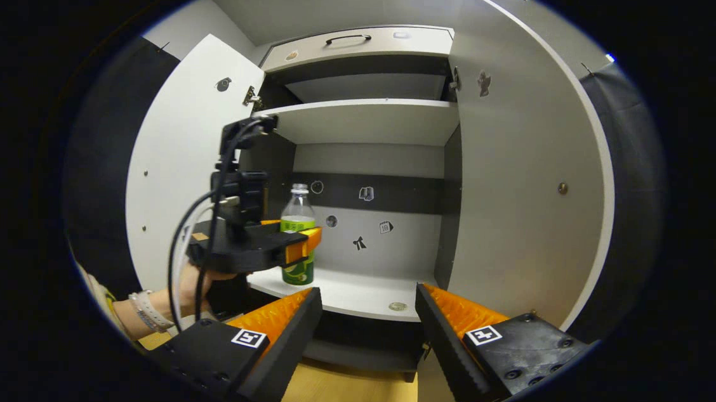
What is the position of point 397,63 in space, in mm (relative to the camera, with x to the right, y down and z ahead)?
(90, -374, 372)

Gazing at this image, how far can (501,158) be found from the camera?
170 millimetres

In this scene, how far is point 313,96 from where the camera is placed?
578mm

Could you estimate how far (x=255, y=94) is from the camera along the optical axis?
0.391 m

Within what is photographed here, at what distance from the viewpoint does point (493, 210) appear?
7.50 inches

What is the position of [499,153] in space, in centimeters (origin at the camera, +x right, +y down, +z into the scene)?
(15.2, -5.8, 17.5)

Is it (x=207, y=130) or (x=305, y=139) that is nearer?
(x=207, y=130)

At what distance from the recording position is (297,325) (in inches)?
3.55

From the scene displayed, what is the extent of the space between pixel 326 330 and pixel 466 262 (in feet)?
1.606

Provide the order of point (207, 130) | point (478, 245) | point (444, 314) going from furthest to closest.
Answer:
point (207, 130) → point (478, 245) → point (444, 314)

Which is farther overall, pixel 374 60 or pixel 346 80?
pixel 346 80

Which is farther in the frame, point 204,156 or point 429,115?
point 429,115

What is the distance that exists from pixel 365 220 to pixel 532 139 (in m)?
0.498

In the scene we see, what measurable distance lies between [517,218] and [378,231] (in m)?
0.447

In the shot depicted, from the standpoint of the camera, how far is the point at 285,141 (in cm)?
58.2

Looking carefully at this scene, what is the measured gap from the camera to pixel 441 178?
53.4 cm

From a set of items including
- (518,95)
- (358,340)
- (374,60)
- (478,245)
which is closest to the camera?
(518,95)

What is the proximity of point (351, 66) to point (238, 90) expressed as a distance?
0.283 m

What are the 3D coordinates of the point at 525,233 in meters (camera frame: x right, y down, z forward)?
(0.136, 0.031, 0.121)

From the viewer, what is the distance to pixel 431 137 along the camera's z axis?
0.482 m

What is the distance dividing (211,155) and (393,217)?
1.605 feet

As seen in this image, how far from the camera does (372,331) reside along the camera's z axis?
0.505 meters

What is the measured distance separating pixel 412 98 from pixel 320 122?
1.053 feet
